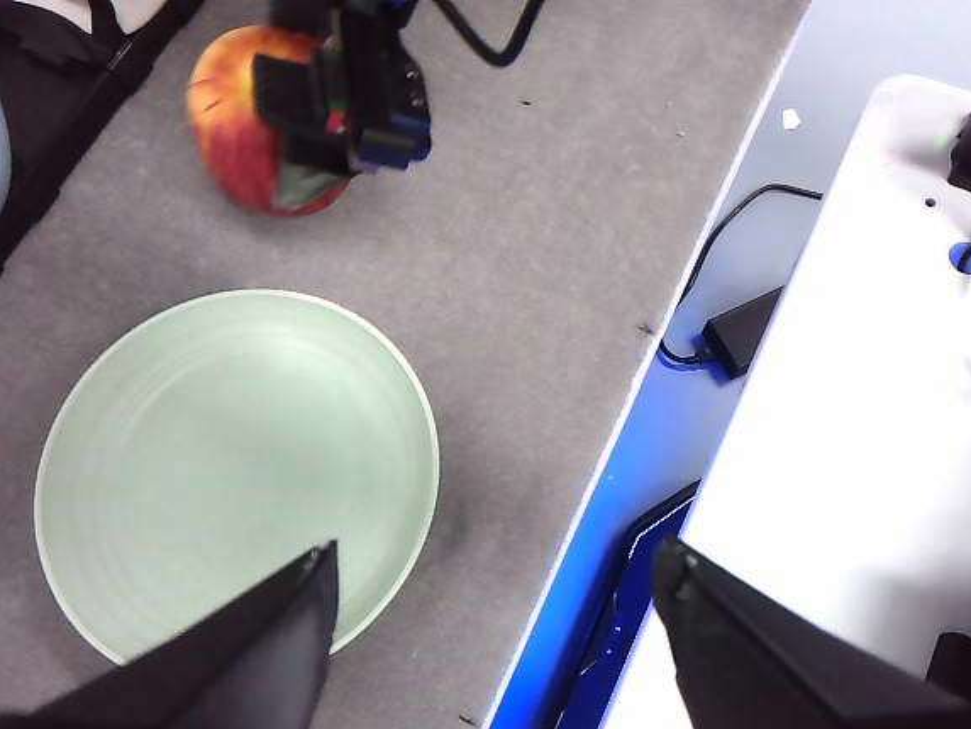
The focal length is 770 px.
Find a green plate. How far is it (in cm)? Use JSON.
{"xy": [234, 467], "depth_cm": 40.4}
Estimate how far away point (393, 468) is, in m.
0.396
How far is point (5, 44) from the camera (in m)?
0.482
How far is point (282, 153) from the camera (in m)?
0.379
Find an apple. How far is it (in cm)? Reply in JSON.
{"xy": [251, 127], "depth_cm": 37.9}
